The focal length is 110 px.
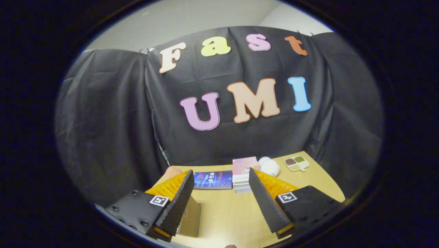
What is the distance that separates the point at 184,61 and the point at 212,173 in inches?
40.67

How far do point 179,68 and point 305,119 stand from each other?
1.189 meters

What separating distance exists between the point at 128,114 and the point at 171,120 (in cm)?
39.5

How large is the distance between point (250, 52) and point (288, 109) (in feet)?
2.028

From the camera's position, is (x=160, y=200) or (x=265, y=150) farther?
(x=265, y=150)

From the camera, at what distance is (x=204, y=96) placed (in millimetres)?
826

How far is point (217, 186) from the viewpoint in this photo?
0.569 m

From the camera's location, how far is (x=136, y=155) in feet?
2.232

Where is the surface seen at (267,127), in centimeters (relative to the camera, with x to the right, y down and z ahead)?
(36.1, -0.4, 83.6)

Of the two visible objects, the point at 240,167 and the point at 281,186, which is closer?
the point at 281,186

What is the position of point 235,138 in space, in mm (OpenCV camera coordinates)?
(103, 96, 891)

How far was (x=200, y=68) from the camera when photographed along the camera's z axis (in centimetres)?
77.0

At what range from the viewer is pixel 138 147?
0.719 metres

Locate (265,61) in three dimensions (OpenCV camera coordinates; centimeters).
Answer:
(34.7, -61.8, 70.4)

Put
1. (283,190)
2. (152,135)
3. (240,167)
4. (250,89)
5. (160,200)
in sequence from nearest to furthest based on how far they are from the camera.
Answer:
(160,200) → (283,190) → (240,167) → (250,89) → (152,135)

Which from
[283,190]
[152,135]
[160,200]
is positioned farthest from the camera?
[152,135]

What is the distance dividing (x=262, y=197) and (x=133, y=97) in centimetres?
106.1

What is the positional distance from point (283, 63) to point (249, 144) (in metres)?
0.860

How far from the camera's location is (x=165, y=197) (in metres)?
0.067

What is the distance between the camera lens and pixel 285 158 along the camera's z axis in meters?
0.753

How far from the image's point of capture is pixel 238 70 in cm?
74.7

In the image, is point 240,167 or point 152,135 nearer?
point 240,167

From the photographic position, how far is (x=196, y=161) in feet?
3.190
